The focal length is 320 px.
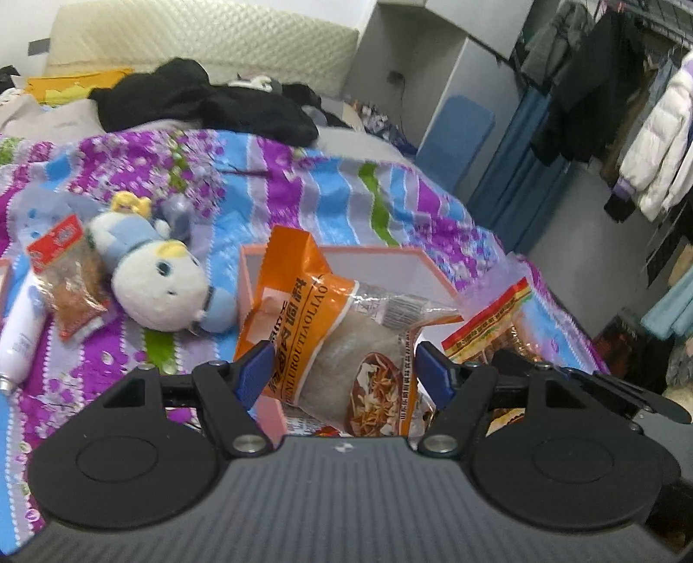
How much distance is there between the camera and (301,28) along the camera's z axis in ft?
4.738

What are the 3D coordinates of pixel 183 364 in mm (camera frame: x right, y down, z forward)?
(-211, 120, 374)

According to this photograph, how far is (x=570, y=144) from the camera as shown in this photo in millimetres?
1070

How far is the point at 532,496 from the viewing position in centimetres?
3.9

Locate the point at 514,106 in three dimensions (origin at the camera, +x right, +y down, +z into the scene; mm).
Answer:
(1208, -1183, 1873)

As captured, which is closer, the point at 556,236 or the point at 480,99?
the point at 480,99

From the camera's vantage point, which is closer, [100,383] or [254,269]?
[100,383]

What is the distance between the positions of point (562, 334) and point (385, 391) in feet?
2.456

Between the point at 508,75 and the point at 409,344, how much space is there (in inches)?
89.43

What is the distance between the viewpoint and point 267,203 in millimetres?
657

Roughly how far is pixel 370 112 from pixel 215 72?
1043 millimetres

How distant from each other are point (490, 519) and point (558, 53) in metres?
1.672

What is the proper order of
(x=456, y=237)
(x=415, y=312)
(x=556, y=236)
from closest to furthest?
(x=415, y=312)
(x=456, y=237)
(x=556, y=236)

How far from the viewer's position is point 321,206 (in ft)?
2.349

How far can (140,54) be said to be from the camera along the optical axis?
1.147m

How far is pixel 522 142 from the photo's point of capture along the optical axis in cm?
197.0

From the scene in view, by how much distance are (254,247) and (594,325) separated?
7.388 ft

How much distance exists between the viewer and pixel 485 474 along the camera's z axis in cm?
4.8

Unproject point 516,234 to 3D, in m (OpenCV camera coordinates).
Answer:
(1.247, -0.276, 2.125)

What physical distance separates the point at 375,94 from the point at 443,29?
0.657m

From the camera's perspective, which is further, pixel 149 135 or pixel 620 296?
pixel 620 296

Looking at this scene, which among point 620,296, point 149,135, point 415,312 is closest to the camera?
point 415,312

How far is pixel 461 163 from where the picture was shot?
1605mm
